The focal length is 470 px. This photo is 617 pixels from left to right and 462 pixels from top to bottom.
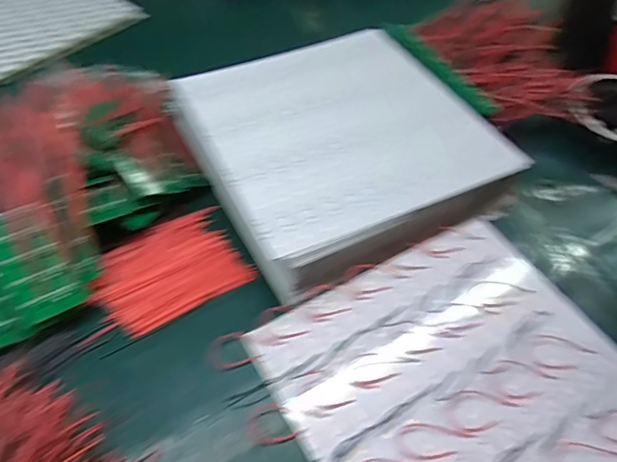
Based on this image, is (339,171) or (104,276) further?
(339,171)

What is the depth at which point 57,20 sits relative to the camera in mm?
667

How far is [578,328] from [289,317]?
257 mm

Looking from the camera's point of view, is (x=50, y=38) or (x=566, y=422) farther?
(x=50, y=38)

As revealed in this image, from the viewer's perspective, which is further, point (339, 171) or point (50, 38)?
point (50, 38)

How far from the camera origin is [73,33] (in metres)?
0.651

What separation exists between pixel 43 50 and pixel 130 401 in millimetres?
509

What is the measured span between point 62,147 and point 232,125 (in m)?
0.167

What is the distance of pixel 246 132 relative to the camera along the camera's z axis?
489 mm

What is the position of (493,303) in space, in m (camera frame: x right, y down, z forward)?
(0.169, 0.066, 0.438)

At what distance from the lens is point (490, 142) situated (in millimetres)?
499

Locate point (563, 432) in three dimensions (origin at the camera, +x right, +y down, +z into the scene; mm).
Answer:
(199, 158, 375)

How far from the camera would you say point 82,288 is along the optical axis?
15.69 inches

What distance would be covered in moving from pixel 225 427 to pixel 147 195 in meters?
0.232

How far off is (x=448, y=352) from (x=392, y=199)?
147 mm

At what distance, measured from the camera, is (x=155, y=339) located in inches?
16.13

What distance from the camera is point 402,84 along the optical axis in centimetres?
54.5

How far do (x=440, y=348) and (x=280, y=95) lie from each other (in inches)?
12.74

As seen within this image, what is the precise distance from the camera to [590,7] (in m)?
0.623

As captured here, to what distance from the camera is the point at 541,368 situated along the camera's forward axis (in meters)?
0.407

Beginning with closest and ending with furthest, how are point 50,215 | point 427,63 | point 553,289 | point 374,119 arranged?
point 50,215, point 553,289, point 374,119, point 427,63

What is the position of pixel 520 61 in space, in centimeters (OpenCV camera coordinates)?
(25.9, -20.8, 58.6)

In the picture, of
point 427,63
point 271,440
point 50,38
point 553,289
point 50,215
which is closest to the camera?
point 271,440
